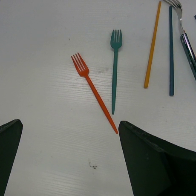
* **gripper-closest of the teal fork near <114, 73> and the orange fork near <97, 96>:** orange fork
